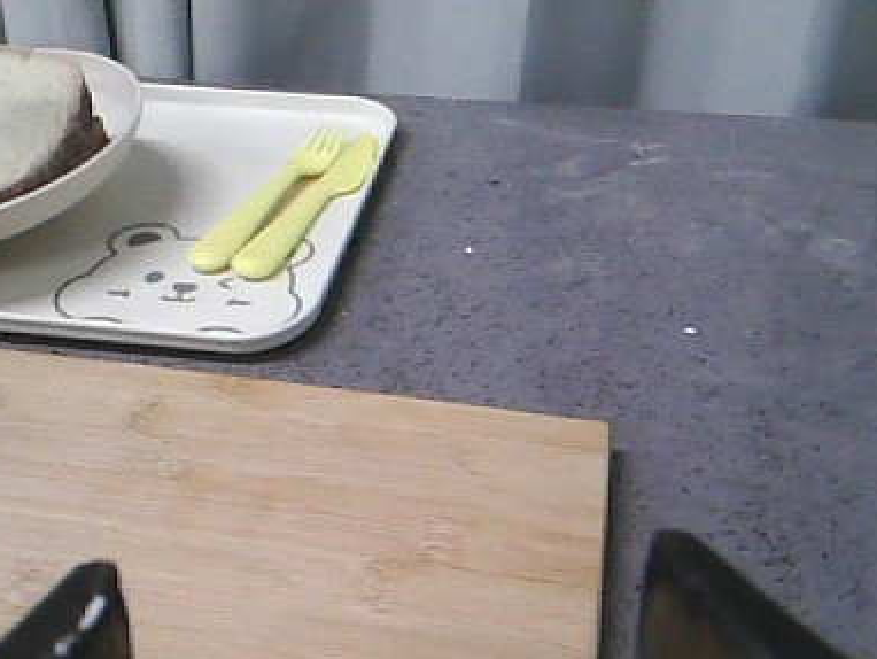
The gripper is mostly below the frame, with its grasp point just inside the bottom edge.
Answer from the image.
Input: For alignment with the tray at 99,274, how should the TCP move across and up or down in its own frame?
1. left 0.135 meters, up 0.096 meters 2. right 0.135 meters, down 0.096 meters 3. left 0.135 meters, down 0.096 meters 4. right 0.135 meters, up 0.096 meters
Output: 3
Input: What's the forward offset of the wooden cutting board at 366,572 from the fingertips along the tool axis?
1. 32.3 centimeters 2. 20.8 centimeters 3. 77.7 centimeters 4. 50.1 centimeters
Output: 2
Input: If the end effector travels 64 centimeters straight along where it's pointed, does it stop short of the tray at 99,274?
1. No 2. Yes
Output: 1
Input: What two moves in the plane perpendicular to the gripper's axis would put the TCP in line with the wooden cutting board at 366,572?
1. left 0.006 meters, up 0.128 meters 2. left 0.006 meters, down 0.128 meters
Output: 2
